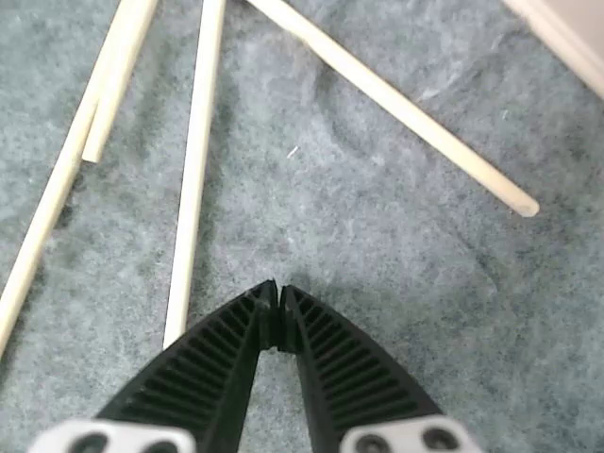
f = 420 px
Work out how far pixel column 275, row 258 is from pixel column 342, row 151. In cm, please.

~3.9 centimeters

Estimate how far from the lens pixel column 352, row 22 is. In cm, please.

That's 12.6 centimeters.

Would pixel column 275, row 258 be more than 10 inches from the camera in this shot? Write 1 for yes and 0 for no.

0

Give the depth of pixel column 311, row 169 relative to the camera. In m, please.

The depth is 0.129 meters.

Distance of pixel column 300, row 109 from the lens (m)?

0.128 meters, roughly.

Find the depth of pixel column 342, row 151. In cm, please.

Looks like 12.9 centimeters.

